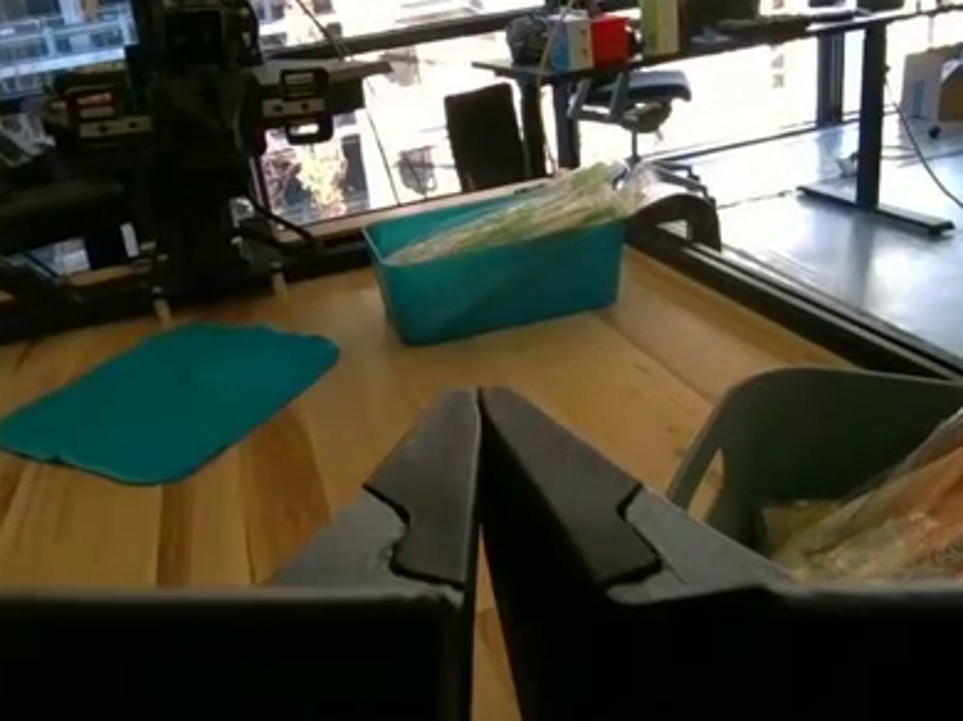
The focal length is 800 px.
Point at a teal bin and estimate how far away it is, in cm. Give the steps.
Pixel: (502, 287)
Edge pixels: (381, 287), (623, 239)
Size in the image = sqrt((623 - 381)^2 + (287 - 239)^2) = 247 px
Physical size: about 17.9 cm
Distance = focal length * physical size / size in the image = 800 * 17.9 / 247 = 58.0 cm
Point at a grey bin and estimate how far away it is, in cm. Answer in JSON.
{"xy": [816, 428], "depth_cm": 31.4}
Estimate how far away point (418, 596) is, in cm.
3.5
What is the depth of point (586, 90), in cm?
348.4
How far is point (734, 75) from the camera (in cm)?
401.0
